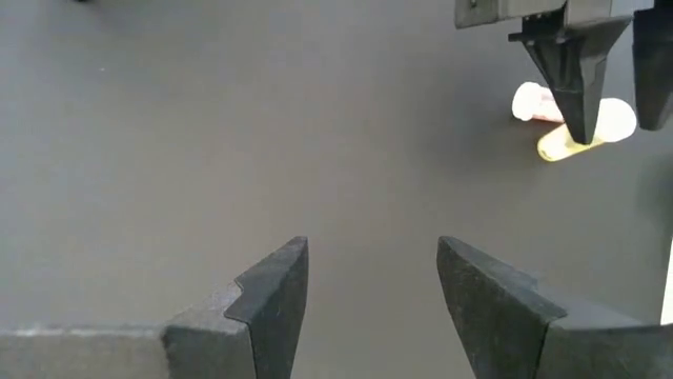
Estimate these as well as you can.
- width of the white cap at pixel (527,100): 1.9 centimeters
